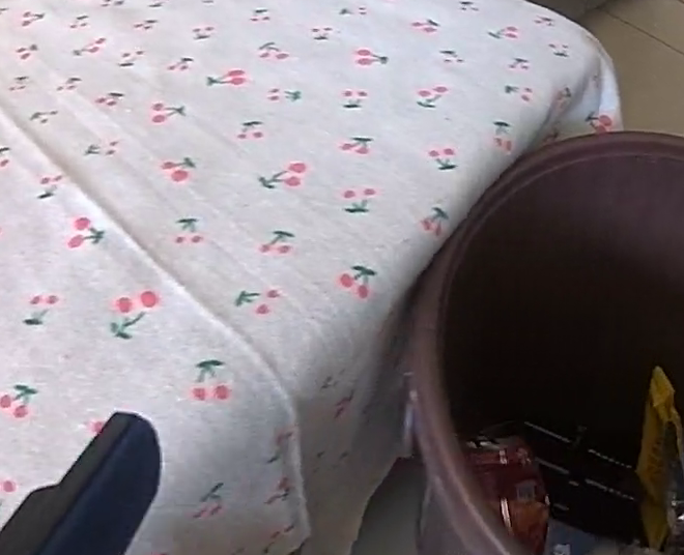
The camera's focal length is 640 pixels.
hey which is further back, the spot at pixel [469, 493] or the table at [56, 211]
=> The table at [56, 211]
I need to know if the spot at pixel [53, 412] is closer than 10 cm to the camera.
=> No
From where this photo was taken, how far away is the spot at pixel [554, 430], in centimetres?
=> 43.5 cm
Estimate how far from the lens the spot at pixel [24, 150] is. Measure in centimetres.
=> 24.2 cm
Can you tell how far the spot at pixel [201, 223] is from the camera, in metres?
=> 0.216 m
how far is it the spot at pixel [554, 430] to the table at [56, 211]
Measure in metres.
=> 0.363 m
